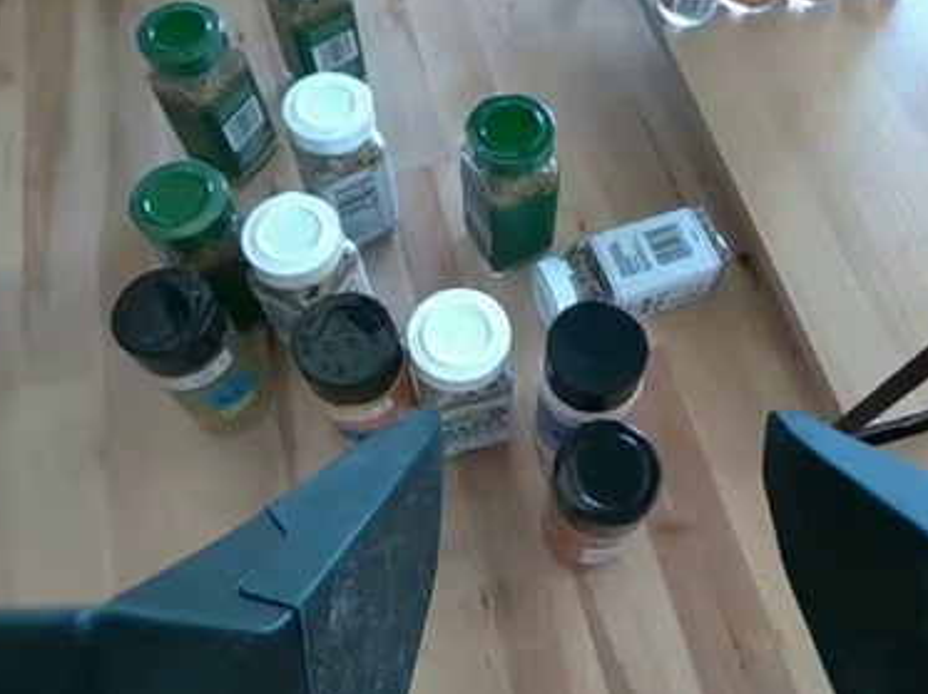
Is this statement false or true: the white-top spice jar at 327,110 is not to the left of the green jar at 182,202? true
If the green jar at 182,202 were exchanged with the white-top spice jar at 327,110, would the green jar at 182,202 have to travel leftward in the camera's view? no
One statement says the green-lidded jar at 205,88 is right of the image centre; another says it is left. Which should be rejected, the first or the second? the first
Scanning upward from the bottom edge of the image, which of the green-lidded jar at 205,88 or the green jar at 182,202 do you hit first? the green jar
